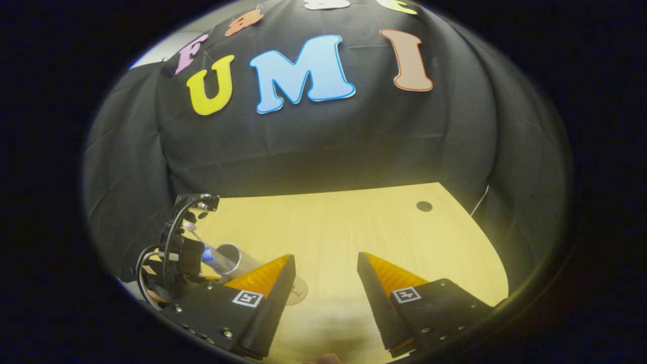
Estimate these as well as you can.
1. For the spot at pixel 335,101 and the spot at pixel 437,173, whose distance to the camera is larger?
The spot at pixel 437,173
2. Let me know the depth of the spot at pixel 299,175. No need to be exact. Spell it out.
Sixty-three centimetres
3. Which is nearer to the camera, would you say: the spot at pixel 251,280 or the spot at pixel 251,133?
The spot at pixel 251,280
